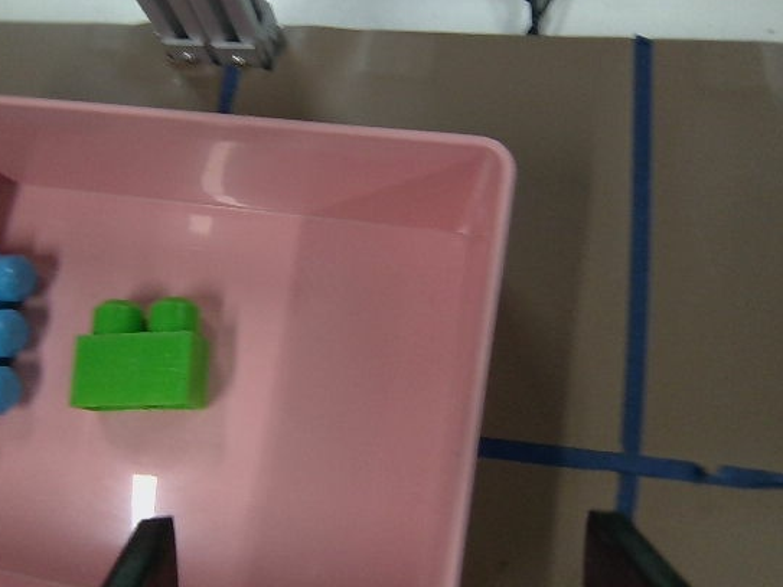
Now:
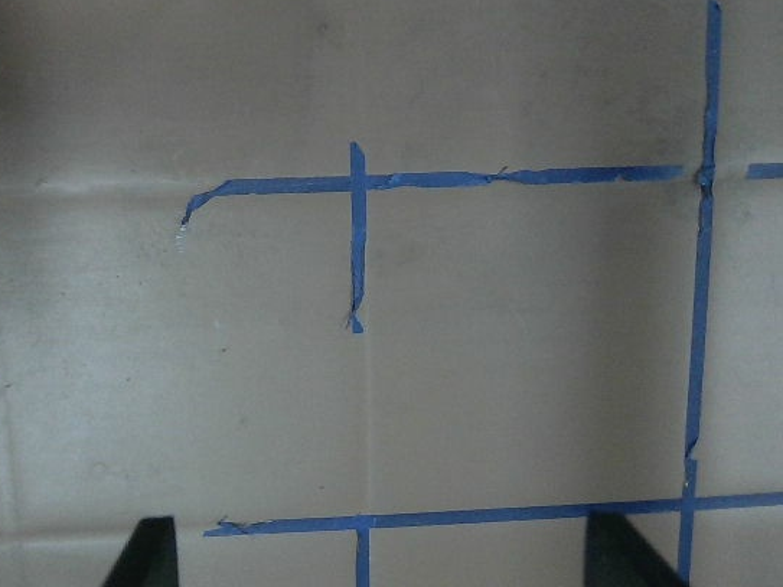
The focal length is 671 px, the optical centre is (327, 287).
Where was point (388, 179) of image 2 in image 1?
out of view
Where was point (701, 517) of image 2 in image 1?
out of view
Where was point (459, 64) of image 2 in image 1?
out of view
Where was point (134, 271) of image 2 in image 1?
out of view
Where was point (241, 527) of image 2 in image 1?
out of view
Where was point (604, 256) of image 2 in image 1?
out of view
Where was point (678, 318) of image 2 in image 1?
out of view
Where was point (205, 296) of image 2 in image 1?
out of view
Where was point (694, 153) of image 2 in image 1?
out of view
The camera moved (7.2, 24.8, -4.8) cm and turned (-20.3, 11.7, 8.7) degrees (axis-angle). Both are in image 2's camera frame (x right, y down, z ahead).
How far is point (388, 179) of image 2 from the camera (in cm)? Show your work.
In image 1: out of view, so can't triangulate
Depth ~ 44.7 cm
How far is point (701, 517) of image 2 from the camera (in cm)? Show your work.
In image 1: out of view, so can't triangulate
Depth ~ 49.3 cm
